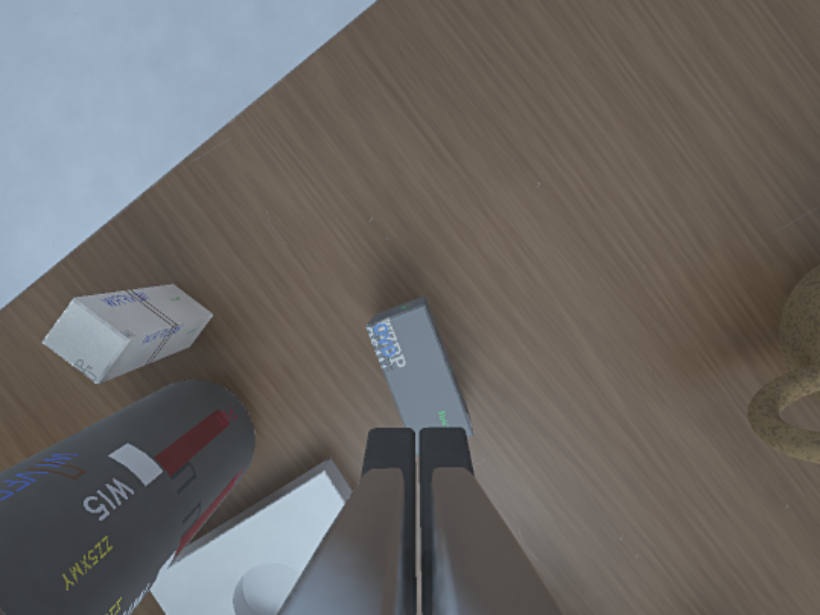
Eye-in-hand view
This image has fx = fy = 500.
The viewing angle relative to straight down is 7°.
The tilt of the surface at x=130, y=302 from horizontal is 90°.
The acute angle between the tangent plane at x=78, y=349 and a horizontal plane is 0°.
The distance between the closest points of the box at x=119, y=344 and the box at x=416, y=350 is 2.8 inches.
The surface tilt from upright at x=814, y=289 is 3°.
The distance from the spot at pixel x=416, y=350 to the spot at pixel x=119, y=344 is 3.9 inches.
